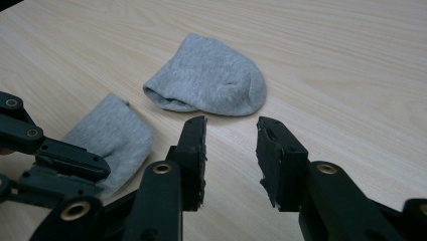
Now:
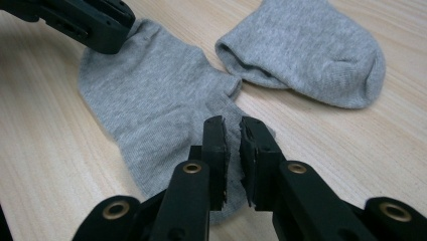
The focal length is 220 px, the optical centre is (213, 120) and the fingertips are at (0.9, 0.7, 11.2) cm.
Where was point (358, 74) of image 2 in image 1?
[239, 91]
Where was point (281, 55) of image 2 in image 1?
[191, 87]
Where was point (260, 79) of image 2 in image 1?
[177, 107]
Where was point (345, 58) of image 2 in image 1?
[229, 82]
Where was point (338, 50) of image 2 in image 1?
[226, 77]
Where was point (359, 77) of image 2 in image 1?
[241, 93]
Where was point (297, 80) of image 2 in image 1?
[202, 103]
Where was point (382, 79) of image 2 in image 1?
[261, 91]
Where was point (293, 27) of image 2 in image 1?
[197, 66]
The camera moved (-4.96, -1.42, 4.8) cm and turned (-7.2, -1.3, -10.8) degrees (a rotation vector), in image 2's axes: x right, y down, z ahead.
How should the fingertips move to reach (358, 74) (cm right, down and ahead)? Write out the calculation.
Same point in image 1: (239, 91)
Lens distortion: small
Corrected for the turn = (239, 91) rotated by (7.2, 1.3, 10.8) degrees = (252, 68)
Parallax in x = 252 - 358 = -106 px
Pixels from centre = 252 - 213 = 39 px
Depth = (focal length · move right - pixels from centre · move ahead) / parallax = (220 · (-4.96) - 39 · 4.8) / (-106) = (-1091.2 - 187.2) / (-106) = -1278.4 / (-106) = 12.1 cm
Right of the camera = (x - centre x) · depth / focal length = (358 - 213) · 12.1 / 220 = 8.0 cm
Down from the camera = (y - centre y) · depth / focal length = (74 - 120) · 12.1 / 220 = -2.5 cm
From the fingertips = (right, down, depth) - fingertips = (8.0, -2.5, 12.1) - (0.9, 0.7, 11.2) = (7.1, -3.2, 0.9) cm
Between the fingers? no
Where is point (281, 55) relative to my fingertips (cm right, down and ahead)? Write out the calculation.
Same point in image 1: (191, 87)
Lens distortion: small
Corrected for the turn = (191, 87) rotated by (7.2, 1.3, 10.8) degrees = (205, 55)
Parallax in x = 205 - 281 = -76 px
Pixels from centre = 205 - 213 = -8 px
Depth = (focal length · move right - pixels from centre · move ahead) / parallax = (220 · (-4.96) - (-8) · 4.8) / (-76) = (-1091.2 - (-38.4)) / (-76) = -1052.8 / (-76) = 13.9 cm
Right of the camera = (x - centre x) · depth / focal length = (281 - 213) · 13.9 / 220 = 4.3 cm
Down from the camera = (y - centre y) · depth / focal length = (55 - 120) · 13.9 / 220 = -4.1 cm
From the fingertips = (right, down, depth) - fingertips = (4.3, -4.1, 13.9) - (0.9, 0.7, 11.2) = (3.4, -4.8, 2.7) cm
Between the fingers? no
